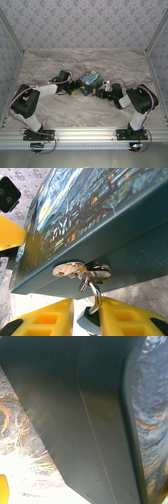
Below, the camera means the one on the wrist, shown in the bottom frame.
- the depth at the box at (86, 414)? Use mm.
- 66 millimeters
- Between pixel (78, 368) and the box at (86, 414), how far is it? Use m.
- 0.016 meters
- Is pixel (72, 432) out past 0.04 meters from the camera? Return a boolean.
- true
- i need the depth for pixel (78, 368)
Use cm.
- 5.7 centimeters
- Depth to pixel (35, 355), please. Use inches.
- 2.9 inches
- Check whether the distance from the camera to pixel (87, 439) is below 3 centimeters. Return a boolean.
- false
